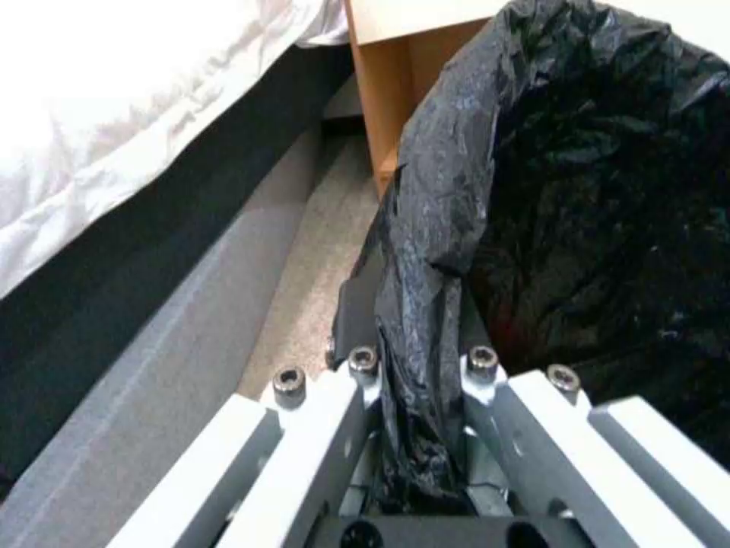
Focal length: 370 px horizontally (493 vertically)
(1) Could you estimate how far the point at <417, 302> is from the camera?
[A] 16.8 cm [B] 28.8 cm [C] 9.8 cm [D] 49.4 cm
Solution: [C] 9.8 cm
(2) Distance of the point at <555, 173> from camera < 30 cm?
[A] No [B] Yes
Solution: [B] Yes
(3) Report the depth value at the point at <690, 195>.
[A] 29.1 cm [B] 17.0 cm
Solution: [B] 17.0 cm
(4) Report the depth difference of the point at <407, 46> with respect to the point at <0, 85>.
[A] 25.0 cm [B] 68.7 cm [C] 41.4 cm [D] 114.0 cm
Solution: [B] 68.7 cm
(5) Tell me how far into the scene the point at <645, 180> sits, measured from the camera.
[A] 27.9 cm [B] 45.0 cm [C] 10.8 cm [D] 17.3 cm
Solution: [D] 17.3 cm
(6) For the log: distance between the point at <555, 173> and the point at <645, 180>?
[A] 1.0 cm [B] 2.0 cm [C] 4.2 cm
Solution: [C] 4.2 cm
